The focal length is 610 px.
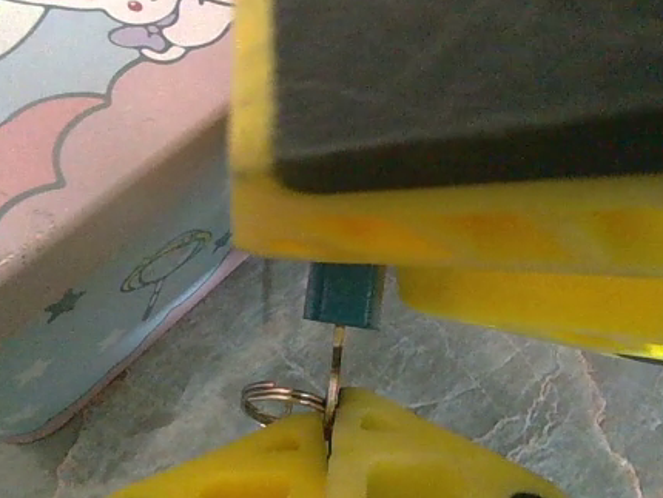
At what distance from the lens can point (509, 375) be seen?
0.499 ft

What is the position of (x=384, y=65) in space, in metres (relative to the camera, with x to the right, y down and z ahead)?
(0.003, -0.011, 0.037)

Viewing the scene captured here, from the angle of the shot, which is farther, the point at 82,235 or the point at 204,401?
the point at 204,401

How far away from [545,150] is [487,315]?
0.167 feet

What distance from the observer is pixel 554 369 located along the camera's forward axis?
0.508 ft

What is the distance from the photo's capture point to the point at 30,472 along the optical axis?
126 mm

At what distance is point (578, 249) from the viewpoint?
0.141 feet

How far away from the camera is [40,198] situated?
0.237ft

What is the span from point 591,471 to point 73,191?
0.431 ft

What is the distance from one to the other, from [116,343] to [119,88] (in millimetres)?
56

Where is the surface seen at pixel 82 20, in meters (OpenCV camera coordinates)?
(-0.036, -0.033, 0.084)

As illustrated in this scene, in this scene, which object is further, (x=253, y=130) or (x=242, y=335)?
(x=242, y=335)

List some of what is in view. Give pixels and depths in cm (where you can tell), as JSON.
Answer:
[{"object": "padlock", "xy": [344, 292], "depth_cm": 8.4}, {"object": "key", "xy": [339, 355]}]

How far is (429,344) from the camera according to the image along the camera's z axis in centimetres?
15.2

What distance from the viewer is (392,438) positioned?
0.262ft

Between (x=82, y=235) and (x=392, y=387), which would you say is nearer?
(x=82, y=235)

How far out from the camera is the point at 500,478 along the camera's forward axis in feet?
0.23

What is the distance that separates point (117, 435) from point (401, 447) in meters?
0.08
